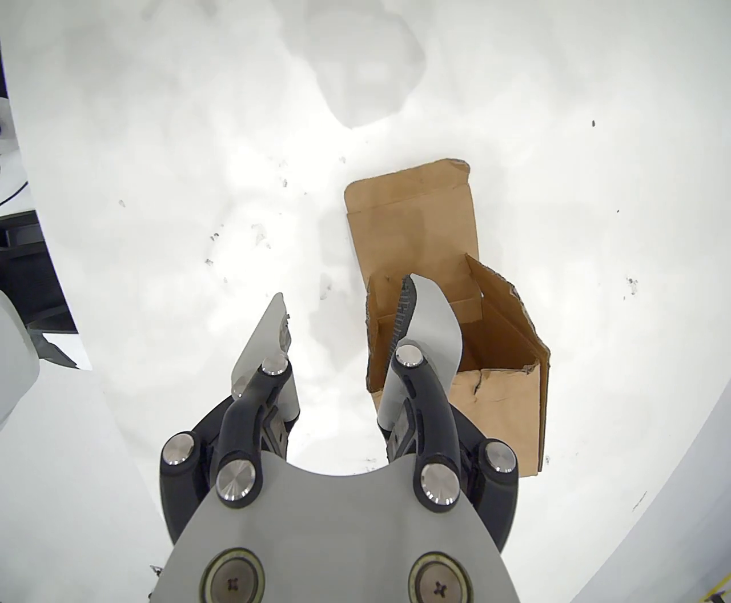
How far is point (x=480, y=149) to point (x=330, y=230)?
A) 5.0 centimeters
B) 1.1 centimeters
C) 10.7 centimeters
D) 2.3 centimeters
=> C
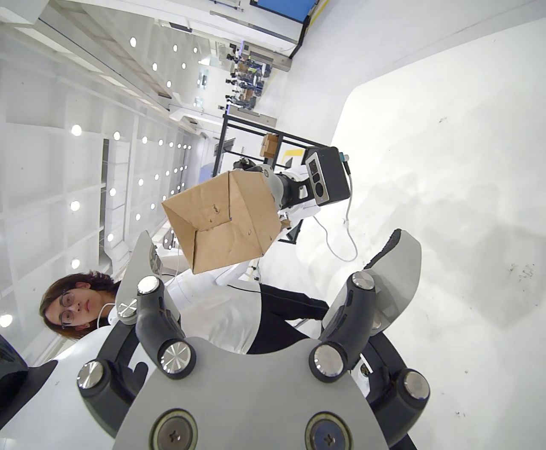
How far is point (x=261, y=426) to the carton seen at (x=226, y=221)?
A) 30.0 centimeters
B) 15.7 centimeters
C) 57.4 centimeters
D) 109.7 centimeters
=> B
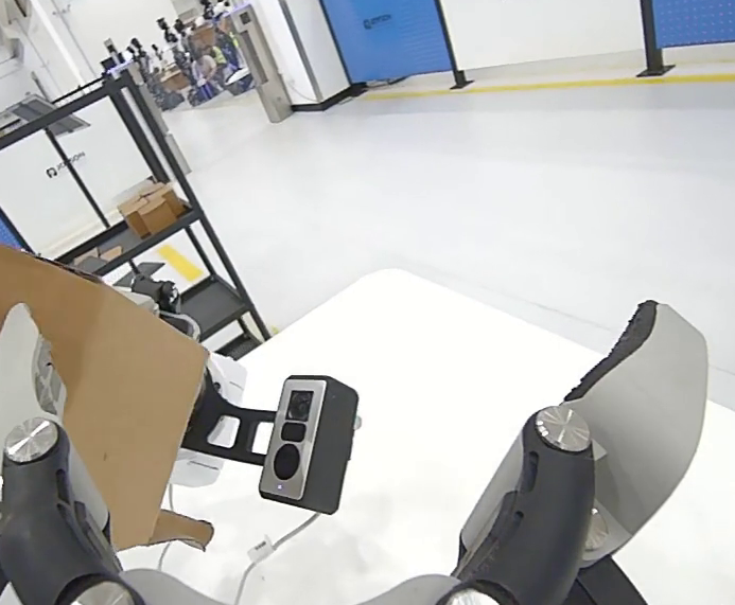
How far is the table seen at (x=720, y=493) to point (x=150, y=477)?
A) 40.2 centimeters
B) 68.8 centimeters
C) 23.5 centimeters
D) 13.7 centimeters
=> A
